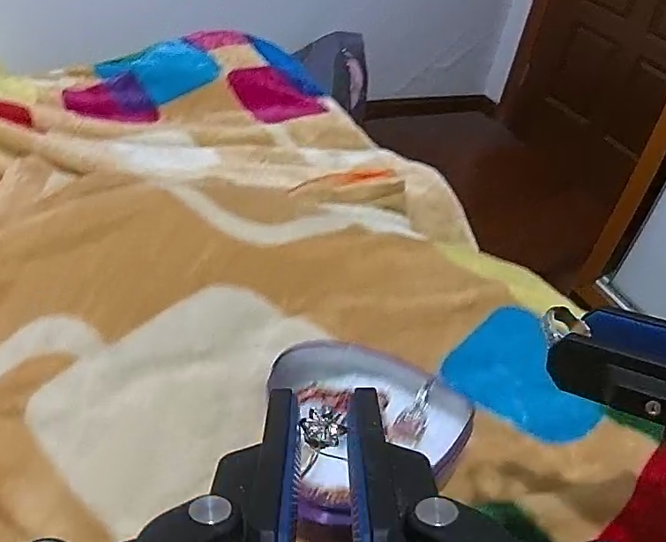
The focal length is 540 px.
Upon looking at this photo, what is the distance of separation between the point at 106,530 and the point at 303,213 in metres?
0.27

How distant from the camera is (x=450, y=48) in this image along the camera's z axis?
188.7 cm

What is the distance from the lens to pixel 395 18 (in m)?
1.66

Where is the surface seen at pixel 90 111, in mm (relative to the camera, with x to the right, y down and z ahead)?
(-305, -201, 615)

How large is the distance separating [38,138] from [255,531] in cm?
52.6

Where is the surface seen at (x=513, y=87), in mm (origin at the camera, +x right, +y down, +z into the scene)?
(732, -738, 2023)

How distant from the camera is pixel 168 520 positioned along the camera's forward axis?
75 mm

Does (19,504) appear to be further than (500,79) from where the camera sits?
No

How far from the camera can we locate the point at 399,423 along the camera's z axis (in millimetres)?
246

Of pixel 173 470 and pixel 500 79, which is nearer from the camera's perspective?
pixel 173 470

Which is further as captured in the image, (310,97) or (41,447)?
(310,97)

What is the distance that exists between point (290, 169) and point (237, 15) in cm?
101.9

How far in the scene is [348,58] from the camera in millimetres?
1382

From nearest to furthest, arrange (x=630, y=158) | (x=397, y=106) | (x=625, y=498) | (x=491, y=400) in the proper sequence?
(x=625, y=498), (x=491, y=400), (x=630, y=158), (x=397, y=106)

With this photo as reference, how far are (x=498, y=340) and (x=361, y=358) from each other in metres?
0.11

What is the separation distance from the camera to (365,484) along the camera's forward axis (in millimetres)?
88

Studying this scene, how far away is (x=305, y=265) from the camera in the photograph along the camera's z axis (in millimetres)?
352

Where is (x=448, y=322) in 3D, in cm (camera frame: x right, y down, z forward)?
(7.3, 3.2, 33.6)

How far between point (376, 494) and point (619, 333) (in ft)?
0.39

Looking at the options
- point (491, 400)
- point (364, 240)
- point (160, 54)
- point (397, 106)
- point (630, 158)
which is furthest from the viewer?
point (397, 106)

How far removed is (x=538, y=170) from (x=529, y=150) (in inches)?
5.96

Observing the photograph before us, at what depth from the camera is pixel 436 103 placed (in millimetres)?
2045

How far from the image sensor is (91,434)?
232mm
